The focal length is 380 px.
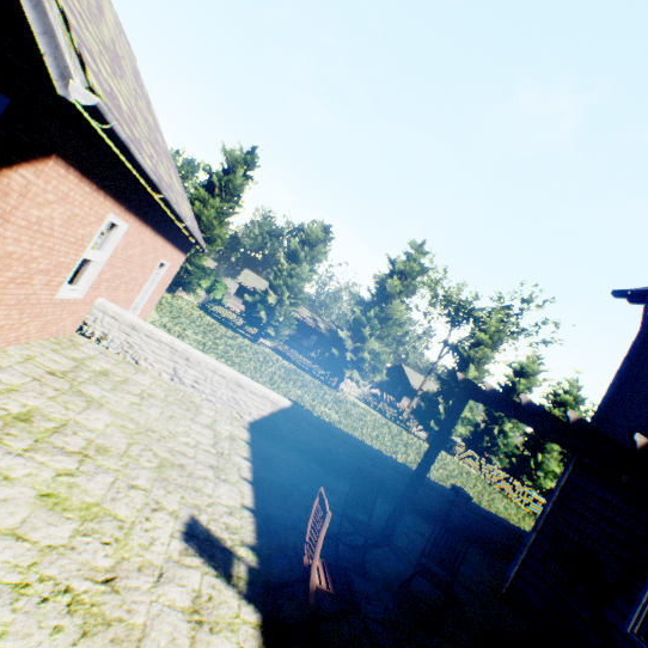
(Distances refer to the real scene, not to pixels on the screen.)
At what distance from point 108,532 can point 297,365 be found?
28318 mm

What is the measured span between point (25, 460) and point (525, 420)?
593 centimetres

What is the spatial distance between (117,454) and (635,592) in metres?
7.82

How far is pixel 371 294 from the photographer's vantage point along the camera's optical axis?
31206 millimetres

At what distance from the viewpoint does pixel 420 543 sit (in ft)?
24.7

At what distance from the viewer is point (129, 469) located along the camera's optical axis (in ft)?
14.5

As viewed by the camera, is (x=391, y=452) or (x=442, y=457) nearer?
(x=391, y=452)

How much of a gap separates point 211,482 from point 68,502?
1.98 metres

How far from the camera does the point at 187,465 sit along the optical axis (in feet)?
17.2

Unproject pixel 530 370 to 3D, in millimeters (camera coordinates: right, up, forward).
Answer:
(18928, -4249, 34711)

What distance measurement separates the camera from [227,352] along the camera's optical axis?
1676 centimetres

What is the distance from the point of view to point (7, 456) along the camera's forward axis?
11.6ft

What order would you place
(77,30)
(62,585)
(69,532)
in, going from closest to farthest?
1. (62,585)
2. (69,532)
3. (77,30)

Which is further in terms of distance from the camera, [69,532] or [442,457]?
[442,457]

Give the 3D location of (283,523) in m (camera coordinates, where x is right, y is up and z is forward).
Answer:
(-0.54, -2.73, 5.24)

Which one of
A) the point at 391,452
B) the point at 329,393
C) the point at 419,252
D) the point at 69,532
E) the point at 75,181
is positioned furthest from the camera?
the point at 419,252

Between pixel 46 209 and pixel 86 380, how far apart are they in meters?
2.69

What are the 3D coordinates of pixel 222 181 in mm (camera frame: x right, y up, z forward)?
(-7006, 9934, 26804)

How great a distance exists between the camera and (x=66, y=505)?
3379 mm

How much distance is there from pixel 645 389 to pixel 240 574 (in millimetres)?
7981

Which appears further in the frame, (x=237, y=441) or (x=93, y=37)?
(x=237, y=441)

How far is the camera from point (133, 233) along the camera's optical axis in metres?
7.63

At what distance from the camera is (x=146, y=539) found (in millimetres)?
3518
